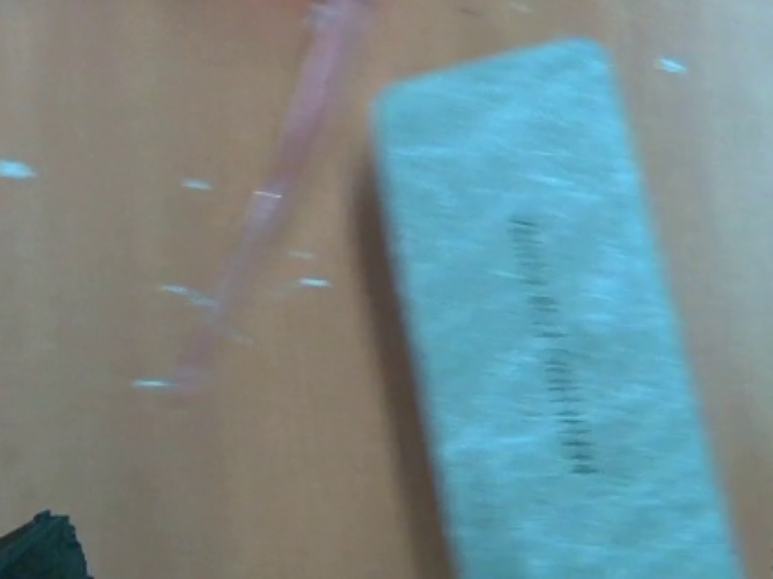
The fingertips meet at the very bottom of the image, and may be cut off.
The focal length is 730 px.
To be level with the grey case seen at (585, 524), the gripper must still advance 63 millimetres.
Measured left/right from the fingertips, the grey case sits 38 millimetres right.
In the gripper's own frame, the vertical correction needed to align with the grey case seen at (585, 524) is 51 millimetres down.
